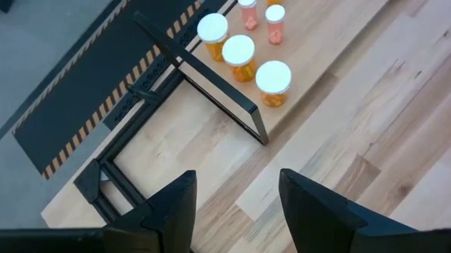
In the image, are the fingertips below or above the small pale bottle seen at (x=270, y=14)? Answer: below
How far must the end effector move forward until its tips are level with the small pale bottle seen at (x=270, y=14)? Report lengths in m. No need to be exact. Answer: 0.28 m
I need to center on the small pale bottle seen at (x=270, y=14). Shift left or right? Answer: right
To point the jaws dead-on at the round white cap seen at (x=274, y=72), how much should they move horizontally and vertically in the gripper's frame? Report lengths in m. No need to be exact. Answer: right: 0.07 m / up: 0.03 m
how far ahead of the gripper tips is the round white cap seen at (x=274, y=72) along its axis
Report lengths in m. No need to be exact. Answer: 0.23 m
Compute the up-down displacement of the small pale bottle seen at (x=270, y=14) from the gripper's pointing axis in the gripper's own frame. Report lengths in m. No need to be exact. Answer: up: 0.10 m
